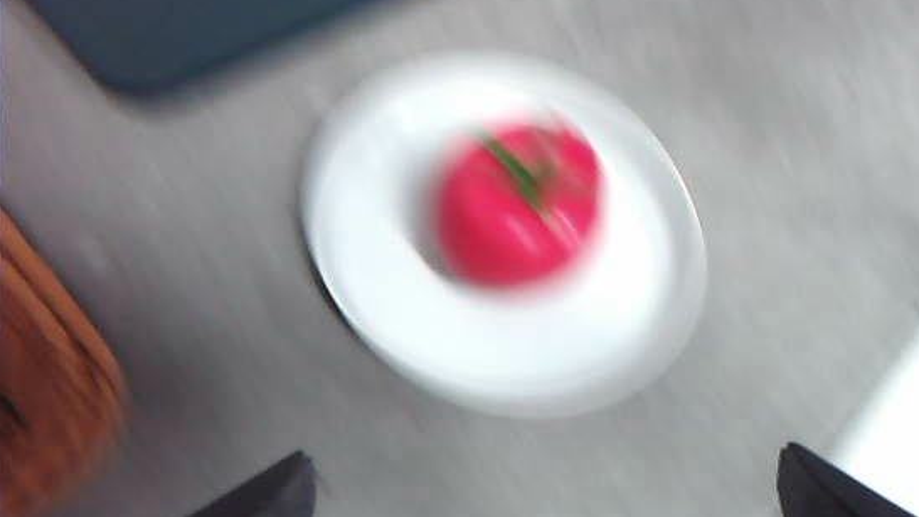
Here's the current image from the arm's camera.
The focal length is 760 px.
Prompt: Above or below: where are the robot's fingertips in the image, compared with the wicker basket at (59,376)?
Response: below

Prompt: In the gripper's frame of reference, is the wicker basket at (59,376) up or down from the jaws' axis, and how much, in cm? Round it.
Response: 4 down

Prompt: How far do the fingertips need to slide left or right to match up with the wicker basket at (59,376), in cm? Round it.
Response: 15 to the left

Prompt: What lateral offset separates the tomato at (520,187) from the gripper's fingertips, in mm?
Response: 13 to the left

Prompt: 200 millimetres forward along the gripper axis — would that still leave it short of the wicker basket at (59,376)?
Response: no

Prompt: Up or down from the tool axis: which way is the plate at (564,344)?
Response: down

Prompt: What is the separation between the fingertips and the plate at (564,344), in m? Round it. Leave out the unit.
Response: 0.23

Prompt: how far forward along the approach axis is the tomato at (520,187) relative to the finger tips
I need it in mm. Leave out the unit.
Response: 212

